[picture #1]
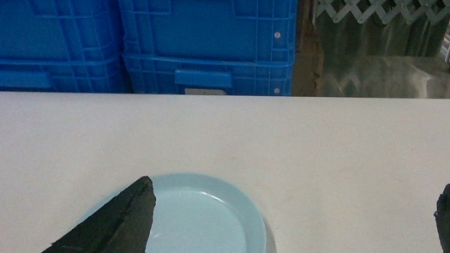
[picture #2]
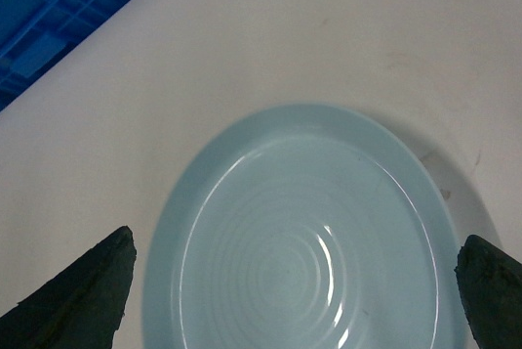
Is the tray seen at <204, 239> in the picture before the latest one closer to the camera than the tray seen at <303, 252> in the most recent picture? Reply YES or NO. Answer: NO
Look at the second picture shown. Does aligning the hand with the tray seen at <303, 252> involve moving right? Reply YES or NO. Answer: YES
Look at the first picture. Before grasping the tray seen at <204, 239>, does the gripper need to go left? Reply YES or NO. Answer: YES
